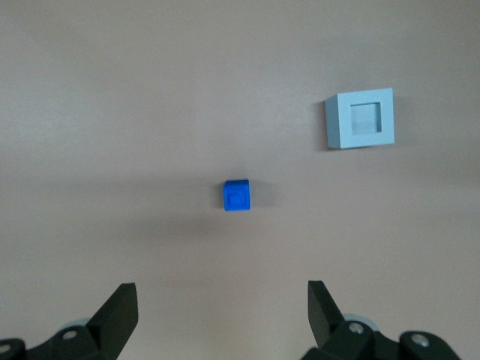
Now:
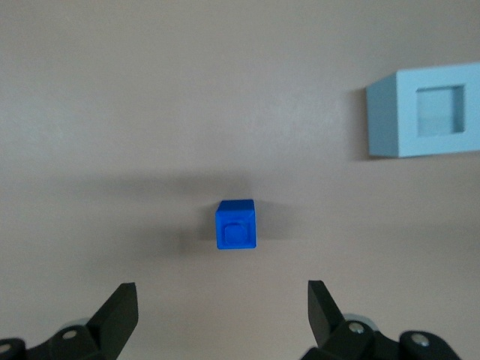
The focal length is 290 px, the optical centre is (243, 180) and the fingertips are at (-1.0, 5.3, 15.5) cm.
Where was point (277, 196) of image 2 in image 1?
[265, 177]
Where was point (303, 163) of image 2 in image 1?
[282, 154]
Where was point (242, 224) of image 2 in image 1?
[241, 193]
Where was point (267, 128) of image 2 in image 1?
[257, 130]
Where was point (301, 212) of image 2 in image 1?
[283, 188]
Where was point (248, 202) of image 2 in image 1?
[245, 181]
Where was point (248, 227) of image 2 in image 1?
[245, 195]
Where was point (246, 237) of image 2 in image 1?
[243, 202]
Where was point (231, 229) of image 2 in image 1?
[233, 197]
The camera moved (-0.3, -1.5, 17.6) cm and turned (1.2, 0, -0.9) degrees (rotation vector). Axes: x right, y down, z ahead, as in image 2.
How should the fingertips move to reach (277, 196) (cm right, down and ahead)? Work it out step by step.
Same point in image 1: (265, 177)
Lens distortion: small, but the point shifts too little to triangulate reliably
Estimated depth ≈ 39.6 cm
Right of the camera = (x - centre x) * depth / focal length = (277 - 243) * 39.6 / 290 = 4.6 cm
Down from the camera = (y - centre y) * depth / focal length = (196 - 180) * 39.6 / 290 = 2.2 cm
From the fingertips = (right, down, depth) - fingertips = (4.6, 2.2, 39.6) - (-1.0, 5.3, 15.5) = (5.6, -3.1, 24.1) cm
Is that point where the fingertips would close? no
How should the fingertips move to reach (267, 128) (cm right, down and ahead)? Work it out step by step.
Same point in image 1: (257, 130)
Lens distortion: small
Without the rotation = (257, 130) rotated by (-1.2, 0, 0.9) degrees = (258, 136)
Disparity in x = 258 - 267 = -9 px, too small to triangulate
Estimated depth ≈ 38.7 cm
Right of the camera = (x - centre x) * depth / focal length = (267 - 243) * 38.7 / 290 = 3.2 cm
Down from the camera = (y - centre y) * depth / focal length = (128 - 180) * 38.7 / 290 = -6.9 cm
From the fingertips = (right, down, depth) - fingertips = (3.2, -6.9, 38.7) - (-1.0, 5.3, 15.5) = (4.2, -12.2, 23.2) cm
Is that point where the fingertips would close? no
